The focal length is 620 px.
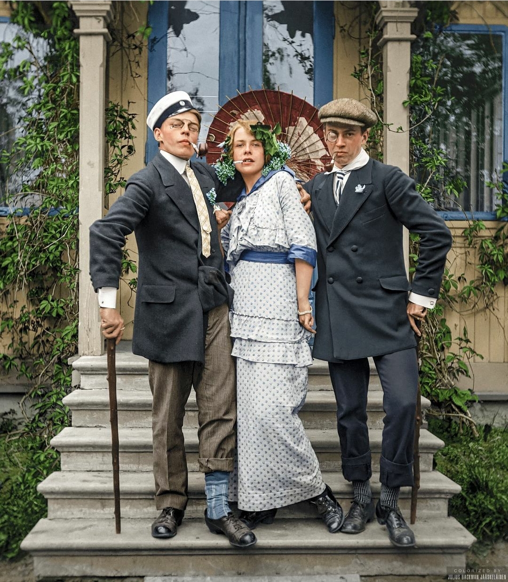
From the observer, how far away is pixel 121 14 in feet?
15.9

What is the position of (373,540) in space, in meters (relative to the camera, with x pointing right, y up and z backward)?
(0.56, -1.16, -2.87)

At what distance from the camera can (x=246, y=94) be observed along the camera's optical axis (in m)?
3.97

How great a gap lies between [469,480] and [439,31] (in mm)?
3458

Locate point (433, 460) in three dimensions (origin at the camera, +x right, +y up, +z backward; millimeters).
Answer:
(1115, -1048, -3824)

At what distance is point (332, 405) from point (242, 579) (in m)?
1.19

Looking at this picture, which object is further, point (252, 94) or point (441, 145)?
point (441, 145)

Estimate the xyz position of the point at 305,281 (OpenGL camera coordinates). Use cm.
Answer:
(24, 4, -289)

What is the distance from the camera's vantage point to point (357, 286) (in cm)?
293

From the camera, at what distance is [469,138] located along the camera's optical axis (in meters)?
5.00

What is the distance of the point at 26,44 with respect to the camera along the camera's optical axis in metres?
4.77

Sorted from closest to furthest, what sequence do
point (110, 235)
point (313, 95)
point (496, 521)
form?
point (110, 235)
point (496, 521)
point (313, 95)

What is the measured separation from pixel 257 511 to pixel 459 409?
228cm

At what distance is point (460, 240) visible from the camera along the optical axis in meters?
4.88

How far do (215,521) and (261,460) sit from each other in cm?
37

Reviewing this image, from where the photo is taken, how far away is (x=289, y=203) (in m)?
2.93

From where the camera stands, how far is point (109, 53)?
4.84 metres

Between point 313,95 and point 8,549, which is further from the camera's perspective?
point 313,95

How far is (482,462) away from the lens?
3922 mm

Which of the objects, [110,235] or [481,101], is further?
[481,101]

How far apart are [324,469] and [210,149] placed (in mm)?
2089

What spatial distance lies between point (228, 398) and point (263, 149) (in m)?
1.20

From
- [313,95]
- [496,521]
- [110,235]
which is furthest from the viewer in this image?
[313,95]
